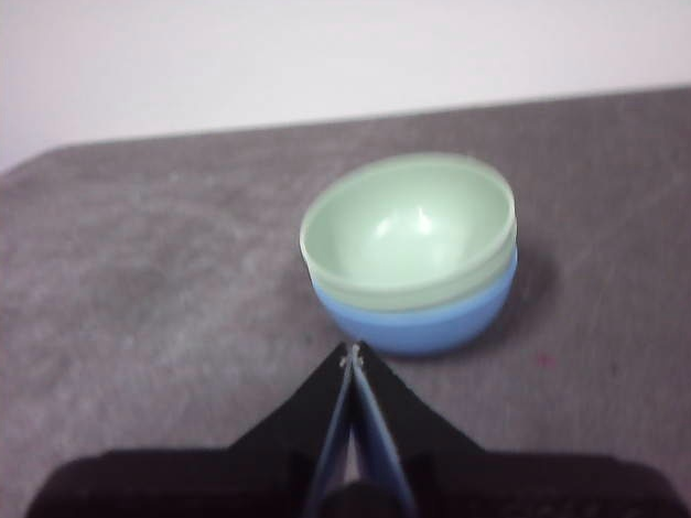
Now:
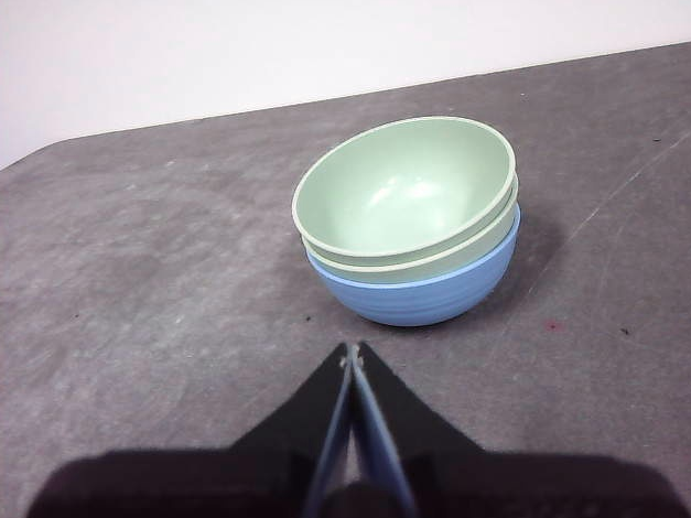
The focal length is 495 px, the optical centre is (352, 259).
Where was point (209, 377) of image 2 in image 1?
[211, 395]
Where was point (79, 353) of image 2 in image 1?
[83, 363]
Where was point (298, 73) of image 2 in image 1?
[304, 94]
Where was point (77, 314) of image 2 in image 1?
[81, 325]
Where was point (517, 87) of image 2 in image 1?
[516, 121]
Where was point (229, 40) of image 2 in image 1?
[239, 58]
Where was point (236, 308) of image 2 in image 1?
[238, 326]
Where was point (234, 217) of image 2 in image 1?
[237, 235]
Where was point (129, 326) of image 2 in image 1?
[132, 339]
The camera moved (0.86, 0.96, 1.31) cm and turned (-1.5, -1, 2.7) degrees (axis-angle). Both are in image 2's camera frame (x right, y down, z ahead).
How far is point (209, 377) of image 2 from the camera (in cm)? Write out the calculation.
Match in image 1: (211, 395)
Lens distortion: small
Corrected for the turn = (211, 395) rotated by (1.5, 1, -2.7) degrees = (227, 387)
Shift in x = 227 - 209 = 18 px
Pixels from centre = 227 - 352 = -125 px
Depth = (focal length * move right - pixels from centre * move ahead) / shift = (495 * 0.86 - (-125) * 1.31) / 18 = (425.7 - (-163.75)) / 18 = 589.45 / 18 = 32.7 cm
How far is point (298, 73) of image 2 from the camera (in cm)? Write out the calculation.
Match in image 1: (304, 94)
Lens distortion: small
Corrected for the turn = (304, 94) rotated by (1.5, 1, -2.7) degrees = (304, 82)
Shift in y = 82 - 73 = 9 px, too small to triangulate
Depth by eye ≈ 78.3 cm
